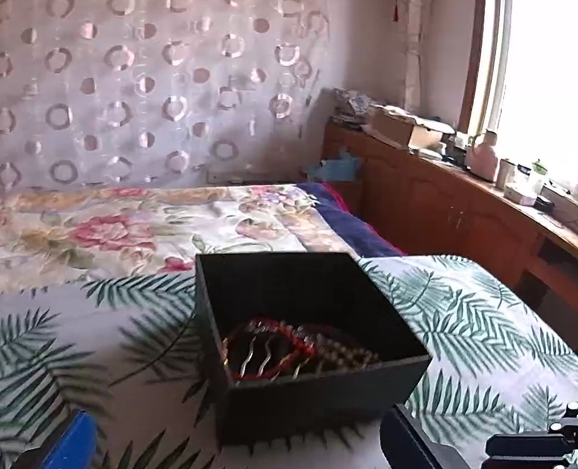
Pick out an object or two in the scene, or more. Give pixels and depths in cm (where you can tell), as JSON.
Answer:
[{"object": "red bracelet", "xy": [269, 351]}, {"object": "open black box", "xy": [315, 355], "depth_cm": 22.7}]

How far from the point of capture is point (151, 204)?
121.2 cm

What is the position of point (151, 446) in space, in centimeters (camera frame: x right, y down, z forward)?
(-7.6, 11.8, 16.6)

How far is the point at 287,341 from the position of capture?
0.771ft

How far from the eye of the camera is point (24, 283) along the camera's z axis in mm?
671

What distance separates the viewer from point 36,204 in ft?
3.44

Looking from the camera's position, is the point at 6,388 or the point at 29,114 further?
the point at 29,114

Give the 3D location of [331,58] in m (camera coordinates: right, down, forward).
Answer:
(0.296, -1.139, 2.106)

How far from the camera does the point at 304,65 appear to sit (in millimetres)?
2042

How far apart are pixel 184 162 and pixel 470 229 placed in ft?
5.04

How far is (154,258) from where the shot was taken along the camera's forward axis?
34.36 inches

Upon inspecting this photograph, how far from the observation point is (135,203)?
1.20 meters

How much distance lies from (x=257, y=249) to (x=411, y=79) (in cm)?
164.6

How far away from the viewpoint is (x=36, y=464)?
0.06 m

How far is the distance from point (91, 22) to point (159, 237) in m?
1.38

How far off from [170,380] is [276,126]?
2.06 metres

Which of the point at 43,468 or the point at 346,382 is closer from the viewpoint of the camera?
the point at 43,468

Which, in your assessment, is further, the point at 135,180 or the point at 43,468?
the point at 135,180
